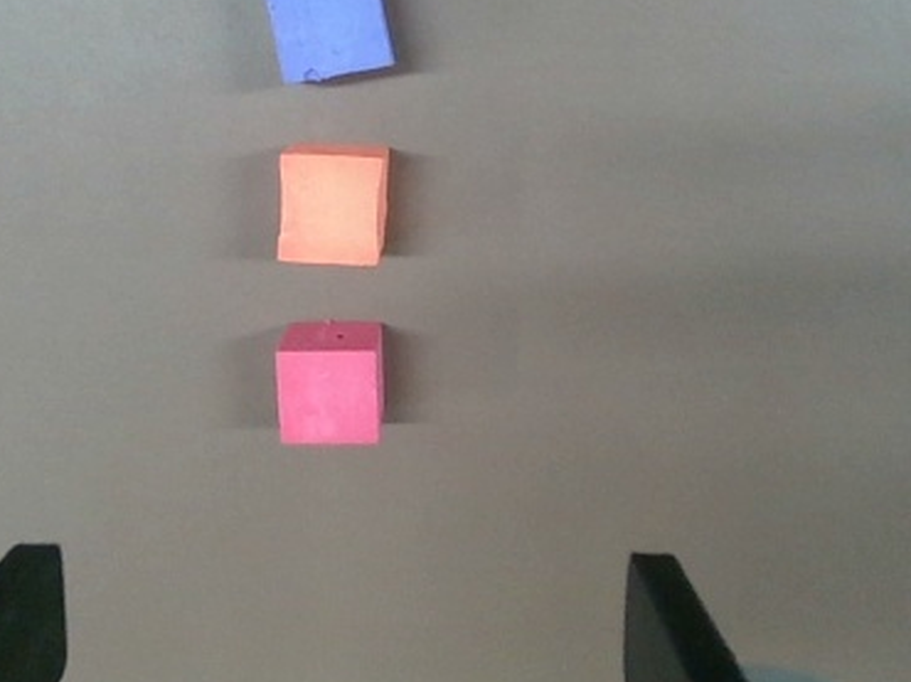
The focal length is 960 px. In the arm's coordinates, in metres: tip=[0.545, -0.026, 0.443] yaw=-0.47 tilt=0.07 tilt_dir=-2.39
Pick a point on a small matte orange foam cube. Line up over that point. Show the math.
Small matte orange foam cube: pixel (331, 185)
Where the gripper would land: (408, 233)
Gap right in the picture ~ -0.042 m
Gap up in the picture ~ 0.036 m
Picture right, in the arm's axes = (cos(yaw), sin(yaw)) = (cos(-0.47), sin(-0.47)) = (0.892, -0.453)
Picture up, in the arm's axes = (-sin(yaw), cos(yaw)) = (0.453, 0.892)
Move = gap right * picture right + gap up * picture up = -0.042 * (0.892, -0.453) + 0.036 * (0.453, 0.892) = (-0.021, 0.051) m
Target = tip + move = (0.545, -0.026) + (-0.021, 0.051) = (0.524, 0.025) m
Length of the move = sqrt((-0.021)**2 + 0.051**2) = 0.055 m
Lined up to begin with (within 0.02 m)? 0.055 >= 0.02, so no
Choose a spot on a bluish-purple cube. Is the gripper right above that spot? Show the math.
Bluish-purple cube: pixel (331, 25)
Where the gripper would land: (408, 233)
Gap right in the picture ~ -0.039 m
Gap up in the picture ~ 0.126 m
Picture right, in the arm's axes = (cos(yaw), sin(yaw)) = (cos(-0.47), sin(-0.47)) = (0.892, -0.453)
Picture up, in the arm's axes = (-sin(yaw), cos(yaw)) = (0.453, 0.892)
Move = gap right * picture right + gap up * picture up = -0.039 * (0.892, -0.453) + 0.126 * (0.453, 0.892) = (0.022, 0.130) m
Target = tip + move = (0.545, -0.026) + (0.022, 0.130) = (0.567, 0.104) m
Length of the move = sqrt(0.022**2 + 0.130**2) = 0.132 m
Lined up (within 0.02 m)? 0.132 >= 0.02, so no
